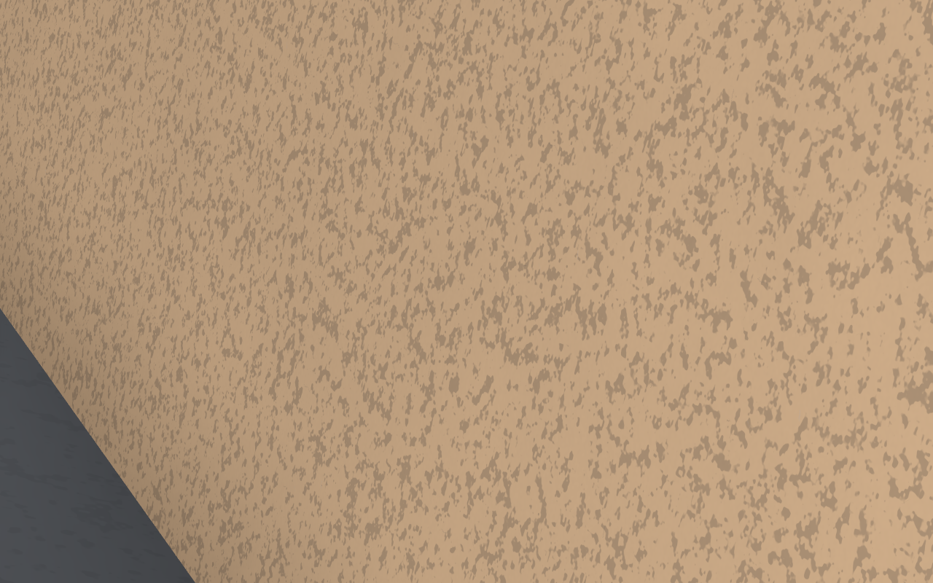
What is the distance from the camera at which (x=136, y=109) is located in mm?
498

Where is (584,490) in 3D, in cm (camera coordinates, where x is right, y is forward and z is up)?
(1.5, 32.4, -2.6)

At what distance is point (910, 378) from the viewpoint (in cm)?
26.7

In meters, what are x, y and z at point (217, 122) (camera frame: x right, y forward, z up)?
(-0.045, 0.458, 0.031)

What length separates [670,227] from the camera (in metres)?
0.314

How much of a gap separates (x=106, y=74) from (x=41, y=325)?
5.7cm

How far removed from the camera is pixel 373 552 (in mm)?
377

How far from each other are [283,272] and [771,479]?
0.152 metres

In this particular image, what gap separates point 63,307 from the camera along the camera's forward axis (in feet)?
1.718

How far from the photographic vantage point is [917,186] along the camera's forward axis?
27.0cm

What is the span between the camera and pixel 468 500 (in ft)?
1.156

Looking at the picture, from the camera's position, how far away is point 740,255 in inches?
11.77

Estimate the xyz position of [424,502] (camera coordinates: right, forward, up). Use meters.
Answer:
(-0.006, 0.364, -0.031)

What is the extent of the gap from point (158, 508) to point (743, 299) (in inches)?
7.45

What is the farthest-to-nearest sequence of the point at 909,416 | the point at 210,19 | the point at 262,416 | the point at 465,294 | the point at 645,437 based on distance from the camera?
the point at 210,19 → the point at 262,416 → the point at 465,294 → the point at 645,437 → the point at 909,416

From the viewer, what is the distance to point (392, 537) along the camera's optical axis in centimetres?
37.2

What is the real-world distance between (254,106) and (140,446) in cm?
7.2

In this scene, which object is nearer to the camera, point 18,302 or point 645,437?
point 645,437

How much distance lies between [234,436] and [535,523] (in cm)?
10.9

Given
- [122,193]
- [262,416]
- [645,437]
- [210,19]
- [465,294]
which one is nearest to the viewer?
[645,437]

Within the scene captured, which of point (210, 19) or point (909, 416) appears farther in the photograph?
point (210, 19)

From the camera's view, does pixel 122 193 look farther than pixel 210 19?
Yes

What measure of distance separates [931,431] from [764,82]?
0.055 meters
